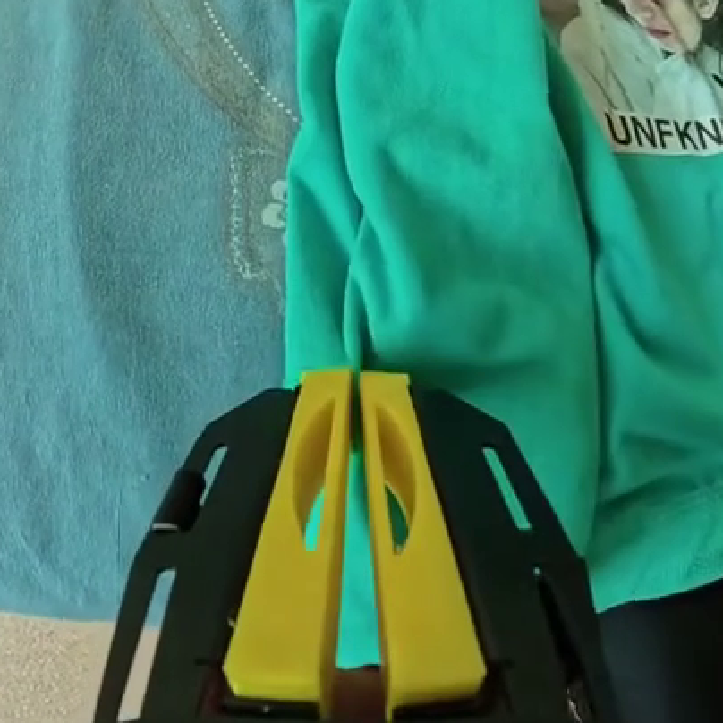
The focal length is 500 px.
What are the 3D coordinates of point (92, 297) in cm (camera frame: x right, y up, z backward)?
(-11.1, 2.7, -19.1)

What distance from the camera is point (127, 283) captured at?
0.193 meters

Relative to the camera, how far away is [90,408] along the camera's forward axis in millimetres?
187

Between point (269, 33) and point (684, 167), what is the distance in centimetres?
22.3

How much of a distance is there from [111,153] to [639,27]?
298 millimetres

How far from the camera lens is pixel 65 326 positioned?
189 mm

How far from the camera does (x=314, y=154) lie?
192 millimetres

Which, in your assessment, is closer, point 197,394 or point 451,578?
point 451,578

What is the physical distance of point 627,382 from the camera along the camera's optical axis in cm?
19.5

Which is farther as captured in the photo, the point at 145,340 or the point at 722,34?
the point at 722,34

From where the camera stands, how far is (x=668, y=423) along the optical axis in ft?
0.650

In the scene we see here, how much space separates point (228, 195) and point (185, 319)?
0.179 feet

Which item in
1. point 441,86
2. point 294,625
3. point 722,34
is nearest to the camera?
point 294,625

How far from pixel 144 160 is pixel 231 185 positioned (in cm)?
4.3

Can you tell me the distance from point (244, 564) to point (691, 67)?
1.134 feet

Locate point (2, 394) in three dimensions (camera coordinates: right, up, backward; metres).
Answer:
(-0.155, -0.012, -0.185)

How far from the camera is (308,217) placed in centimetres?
19.1

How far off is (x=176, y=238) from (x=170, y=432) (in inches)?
3.09

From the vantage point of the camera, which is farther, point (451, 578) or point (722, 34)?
point (722, 34)

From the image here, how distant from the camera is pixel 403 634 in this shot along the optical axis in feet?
0.214

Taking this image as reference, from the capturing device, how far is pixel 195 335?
19.3 cm

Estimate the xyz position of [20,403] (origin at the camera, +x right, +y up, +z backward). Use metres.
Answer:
(-0.146, -0.016, -0.186)

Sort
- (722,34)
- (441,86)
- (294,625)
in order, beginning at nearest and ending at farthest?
(294,625) → (441,86) → (722,34)
